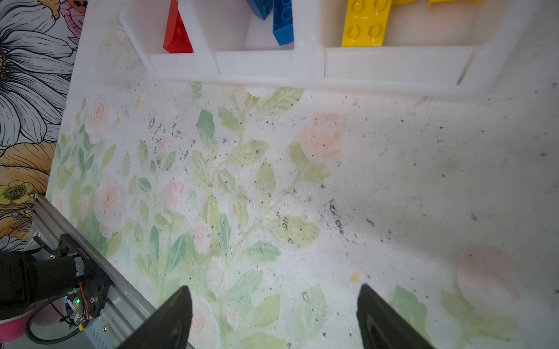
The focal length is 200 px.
tell me up or down in the wrist image to point at the blue brick at (284, 19) up
I need to center on the yellow lego at (367, 12). Shift left or right? right
Should you shift left or right to be lined up with the blue brick at (284, 19)? right
vertical distance from gripper axis to the yellow lego at (367, 12) (end-effector frame)? In centimeters, please. Round it. Write numbers in words. up by thirteen centimetres
